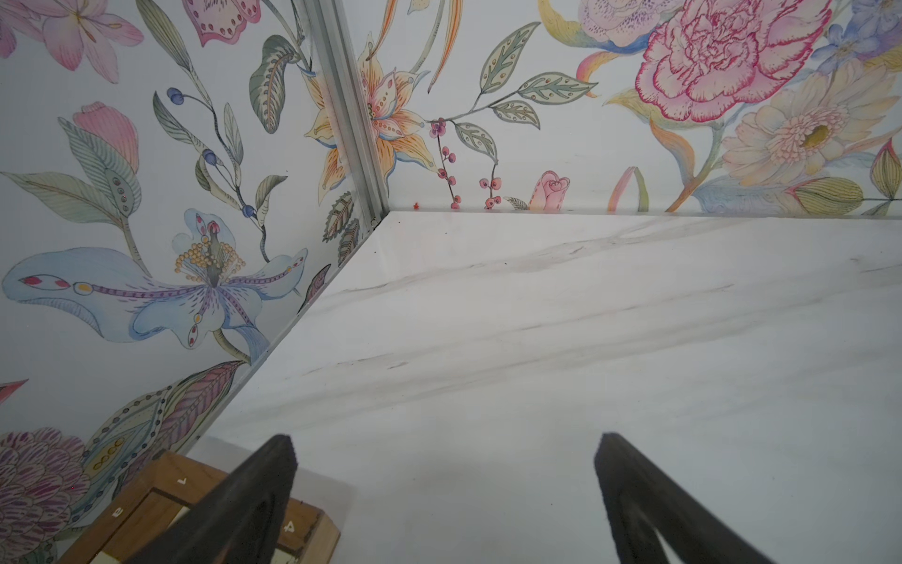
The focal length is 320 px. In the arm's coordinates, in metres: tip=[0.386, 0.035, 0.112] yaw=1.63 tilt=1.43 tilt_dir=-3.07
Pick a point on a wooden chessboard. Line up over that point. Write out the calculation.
Wooden chessboard: pixel (160, 508)
Spot straight below the gripper: below the picture
Error right in the picture ≈ -0.168 m
Error up in the picture ≈ 0.025 m
Picture right, in the arm's axes = (cos(yaw), sin(yaw)) = (cos(1.63), sin(1.63)) = (-0.059, 0.998)
Picture up, in the arm's axes = (-sin(yaw), cos(yaw)) = (-0.998, -0.059)
Move = error right × picture right + error up × picture up = -0.168 × (-0.059, 0.998) + 0.025 × (-0.998, -0.059) = (-0.015, -0.169) m
Goal = tip + move = (0.386, 0.035) + (-0.015, -0.169) = (0.371, -0.134) m
Distance to move = √((-0.015)² + (-0.169)²) = 0.170 m
Already lined up (within 0.02 m)? 0.170 ≥ 0.02, so no
